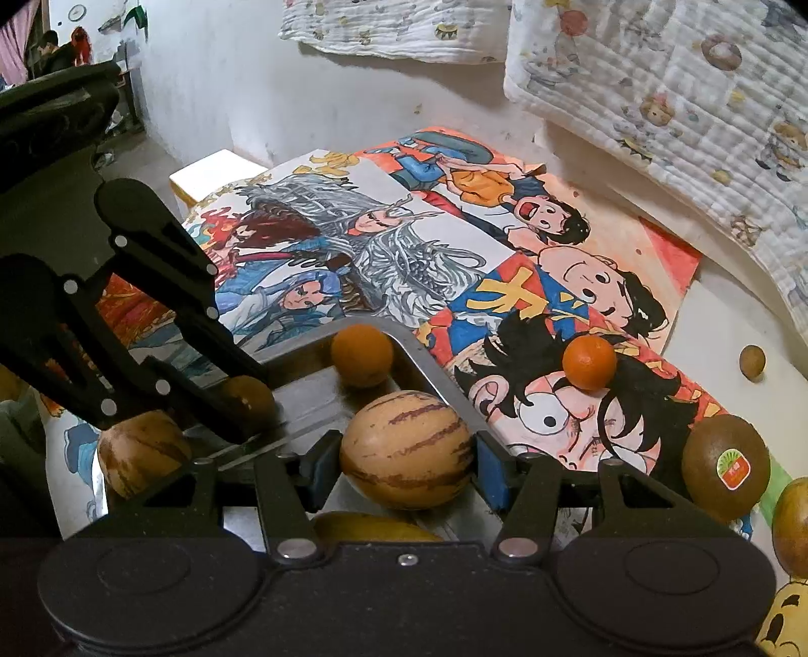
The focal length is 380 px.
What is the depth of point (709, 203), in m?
0.235
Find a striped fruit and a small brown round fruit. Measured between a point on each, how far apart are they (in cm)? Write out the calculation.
Striped fruit: pixel (405, 453), depth ~ 12.5 cm
Small brown round fruit: pixel (144, 448), depth ~ 13.5 cm
Difference in the image plane ~ 11.8 cm
Depth difference = 13.5 - 12.5 = 1.0 cm
Total distance = sqrt(difference in the image plane**2 + depth difference**2) = sqrt(11.8**2 + 1.0**2) = 11.8 cm
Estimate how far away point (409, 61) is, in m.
0.412
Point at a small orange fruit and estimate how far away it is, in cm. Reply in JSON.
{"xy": [590, 359], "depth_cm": 20.3}
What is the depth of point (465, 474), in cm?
13.3
